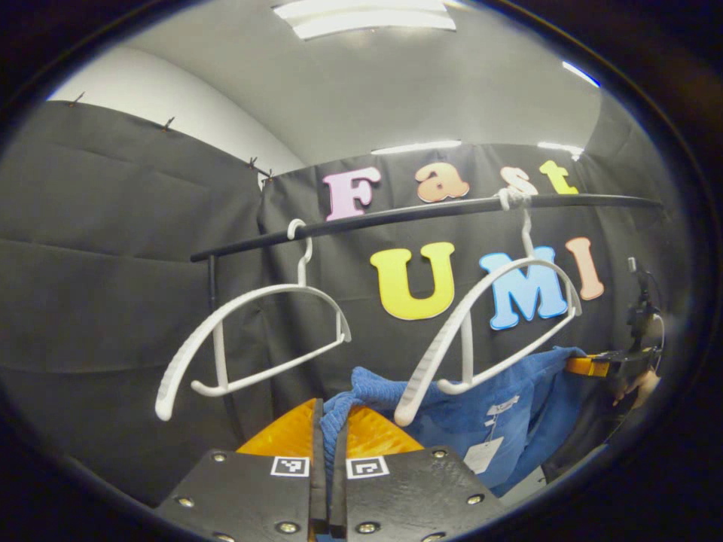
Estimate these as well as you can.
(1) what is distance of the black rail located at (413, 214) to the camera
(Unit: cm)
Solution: 28.0 centimetres
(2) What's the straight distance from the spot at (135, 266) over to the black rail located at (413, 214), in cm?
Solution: 83.0 centimetres
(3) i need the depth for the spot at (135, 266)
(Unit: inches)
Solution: 20.7 inches
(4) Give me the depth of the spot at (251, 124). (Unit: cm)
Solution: 187.4 centimetres
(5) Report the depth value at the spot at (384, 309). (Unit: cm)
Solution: 89.5 centimetres
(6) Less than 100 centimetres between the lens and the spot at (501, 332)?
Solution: Yes
